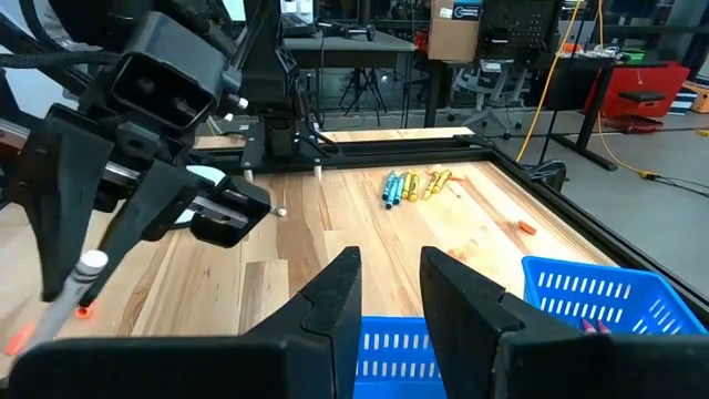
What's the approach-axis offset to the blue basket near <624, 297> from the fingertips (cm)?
15.7

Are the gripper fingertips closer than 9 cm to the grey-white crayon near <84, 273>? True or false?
False.

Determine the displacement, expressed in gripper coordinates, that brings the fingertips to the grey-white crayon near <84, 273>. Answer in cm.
left by 13.0, down by 2.8 and forward by 3.6

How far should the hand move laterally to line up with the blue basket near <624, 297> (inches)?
right by 8.3

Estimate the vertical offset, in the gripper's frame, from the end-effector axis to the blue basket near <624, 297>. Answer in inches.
down by 5.1

